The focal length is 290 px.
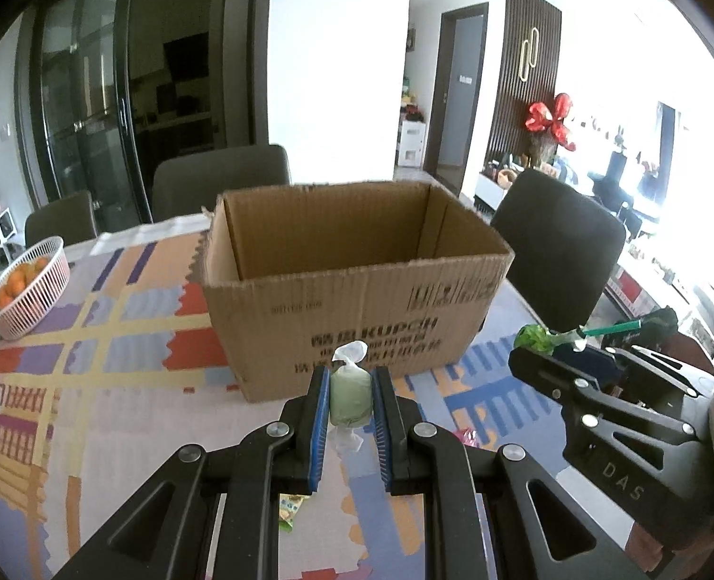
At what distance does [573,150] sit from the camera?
1749mm

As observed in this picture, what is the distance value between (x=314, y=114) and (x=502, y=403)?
126.2 cm

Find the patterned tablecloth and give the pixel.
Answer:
[94,406]

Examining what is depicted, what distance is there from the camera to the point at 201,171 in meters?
0.606

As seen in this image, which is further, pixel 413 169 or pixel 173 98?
pixel 413 169

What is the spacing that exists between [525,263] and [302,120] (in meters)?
1.044

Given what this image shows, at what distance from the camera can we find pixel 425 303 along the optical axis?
20.9 cm

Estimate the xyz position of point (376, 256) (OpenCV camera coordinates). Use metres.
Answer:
(0.024, -0.040, 0.352)

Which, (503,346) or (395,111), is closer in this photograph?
(503,346)

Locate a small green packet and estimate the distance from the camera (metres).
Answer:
[290,505], 0.172 metres

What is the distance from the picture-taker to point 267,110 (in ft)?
3.385

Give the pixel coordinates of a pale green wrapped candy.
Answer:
(350, 398)

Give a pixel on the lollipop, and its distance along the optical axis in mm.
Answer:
(534, 339), 137 mm

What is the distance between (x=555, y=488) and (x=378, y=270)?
5.83 inches

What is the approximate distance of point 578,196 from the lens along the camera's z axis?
54.9cm

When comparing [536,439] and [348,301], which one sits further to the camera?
[536,439]

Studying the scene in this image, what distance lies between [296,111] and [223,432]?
1.247m

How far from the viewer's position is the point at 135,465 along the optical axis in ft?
0.577

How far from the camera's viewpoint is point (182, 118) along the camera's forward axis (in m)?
2.269

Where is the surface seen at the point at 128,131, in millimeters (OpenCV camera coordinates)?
(-1113, -799, 942)

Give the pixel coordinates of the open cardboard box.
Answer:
(354, 306)

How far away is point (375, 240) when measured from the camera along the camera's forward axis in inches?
13.17
